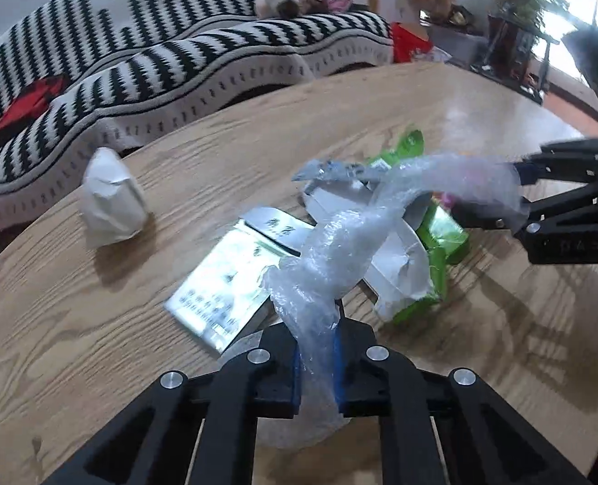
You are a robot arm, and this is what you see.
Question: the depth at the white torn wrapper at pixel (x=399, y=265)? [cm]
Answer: 12.0 cm.

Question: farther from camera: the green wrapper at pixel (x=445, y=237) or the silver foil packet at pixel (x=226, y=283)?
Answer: The silver foil packet.

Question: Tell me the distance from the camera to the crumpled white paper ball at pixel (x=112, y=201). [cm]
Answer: 17.1 cm.

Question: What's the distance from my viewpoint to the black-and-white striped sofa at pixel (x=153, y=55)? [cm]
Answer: 60.5 cm.

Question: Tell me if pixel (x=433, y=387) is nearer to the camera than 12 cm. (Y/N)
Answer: Y.

